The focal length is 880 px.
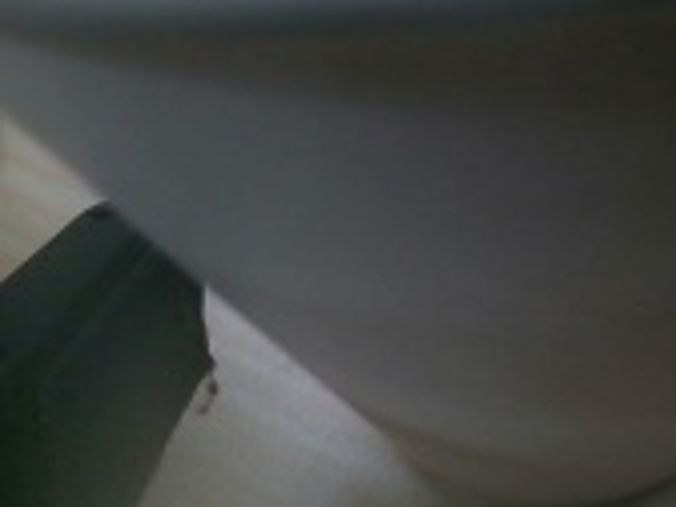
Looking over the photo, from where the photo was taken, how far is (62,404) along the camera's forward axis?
0.071 metres

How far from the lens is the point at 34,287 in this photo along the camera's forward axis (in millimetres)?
79

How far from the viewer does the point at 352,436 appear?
0.126 meters

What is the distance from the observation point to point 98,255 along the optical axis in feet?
0.271

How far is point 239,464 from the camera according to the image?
128mm

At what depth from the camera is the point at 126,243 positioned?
84mm

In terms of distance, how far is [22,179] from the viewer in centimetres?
16.9

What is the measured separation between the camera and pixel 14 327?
7.3 cm

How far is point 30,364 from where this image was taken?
0.226 feet
